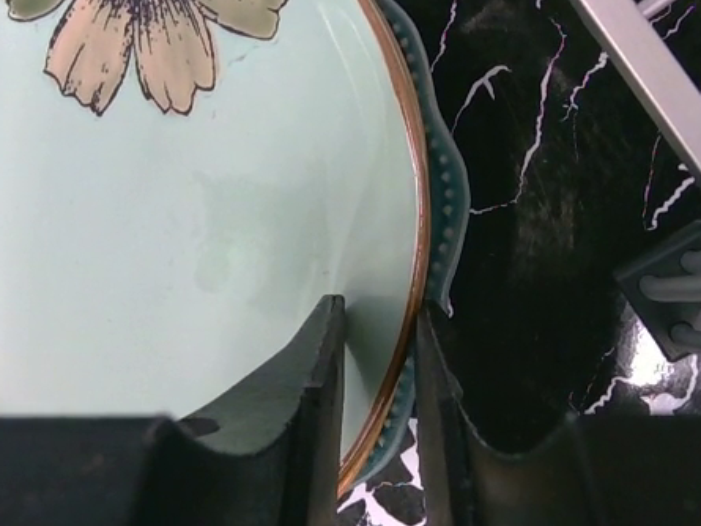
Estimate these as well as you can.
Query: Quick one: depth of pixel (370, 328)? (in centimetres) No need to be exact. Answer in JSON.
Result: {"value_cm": 15}
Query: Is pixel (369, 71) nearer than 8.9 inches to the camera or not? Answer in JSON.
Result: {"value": true}
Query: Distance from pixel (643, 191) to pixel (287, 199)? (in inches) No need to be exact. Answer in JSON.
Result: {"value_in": 4}
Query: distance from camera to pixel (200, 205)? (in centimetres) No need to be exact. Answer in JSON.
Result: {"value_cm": 18}
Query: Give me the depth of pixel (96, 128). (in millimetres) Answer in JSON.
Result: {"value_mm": 183}
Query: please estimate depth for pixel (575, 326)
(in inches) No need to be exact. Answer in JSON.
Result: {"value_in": 7}
